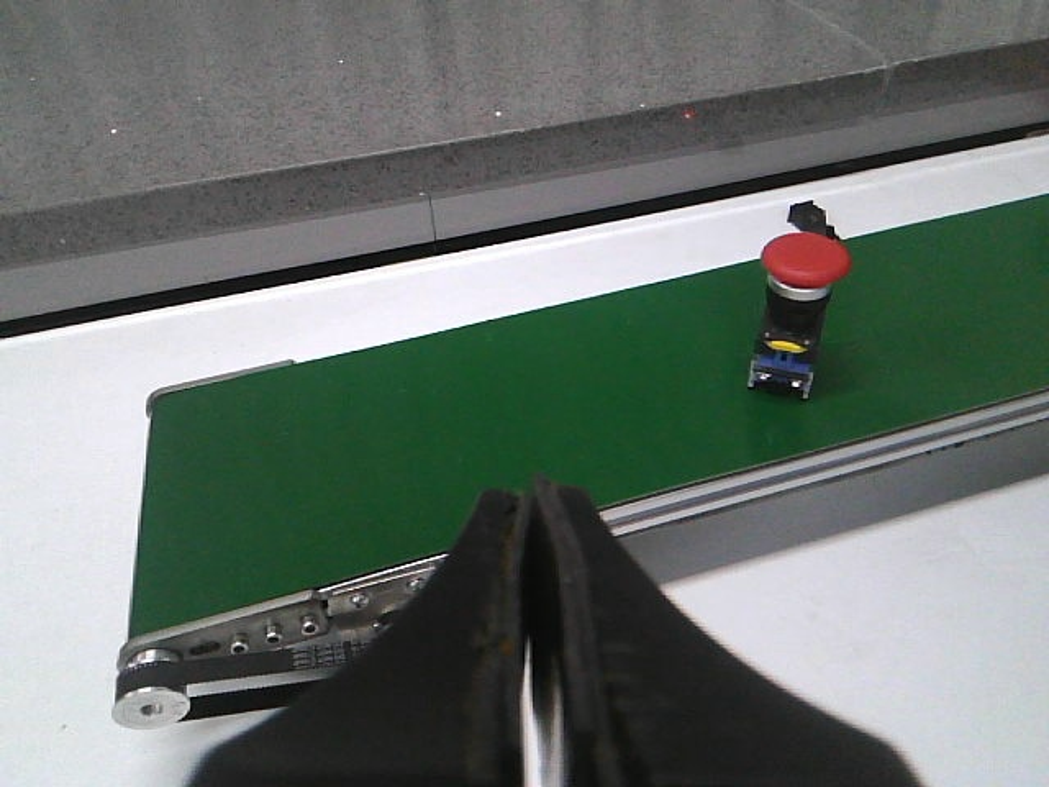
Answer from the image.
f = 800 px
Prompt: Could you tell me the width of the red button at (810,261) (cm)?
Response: 3.7 cm

